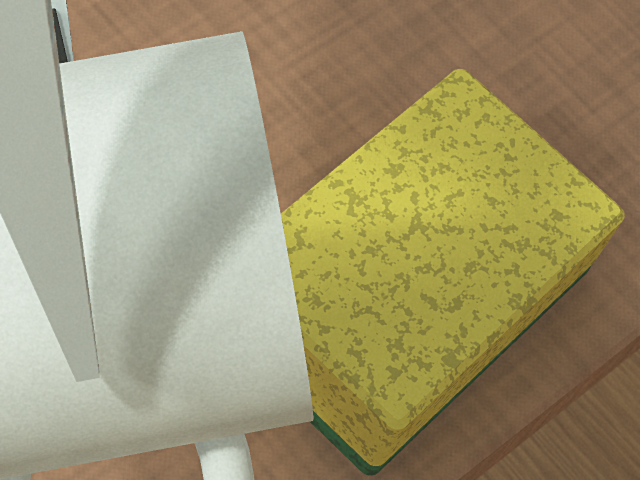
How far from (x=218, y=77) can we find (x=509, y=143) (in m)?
0.208

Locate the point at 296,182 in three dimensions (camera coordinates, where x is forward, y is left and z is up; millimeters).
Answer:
(562, 7, 17)

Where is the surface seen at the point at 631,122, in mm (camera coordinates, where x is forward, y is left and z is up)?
(597, -99, 37)

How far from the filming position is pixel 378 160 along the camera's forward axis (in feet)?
1.734

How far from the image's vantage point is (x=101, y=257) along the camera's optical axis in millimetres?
332

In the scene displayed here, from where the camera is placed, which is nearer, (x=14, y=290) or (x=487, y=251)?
(x=14, y=290)

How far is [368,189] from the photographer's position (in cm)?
52.3

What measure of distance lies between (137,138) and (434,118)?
21.2cm

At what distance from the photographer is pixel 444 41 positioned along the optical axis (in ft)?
1.962

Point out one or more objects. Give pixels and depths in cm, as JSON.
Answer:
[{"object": "sponge", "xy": [432, 262], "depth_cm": 51.6}]

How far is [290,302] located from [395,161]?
198mm

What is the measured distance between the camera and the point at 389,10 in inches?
23.61

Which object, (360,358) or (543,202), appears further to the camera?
(543,202)

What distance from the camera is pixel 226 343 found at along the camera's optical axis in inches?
13.32

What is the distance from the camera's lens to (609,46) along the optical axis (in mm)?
610

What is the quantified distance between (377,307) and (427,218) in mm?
33

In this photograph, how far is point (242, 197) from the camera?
33.4 centimetres
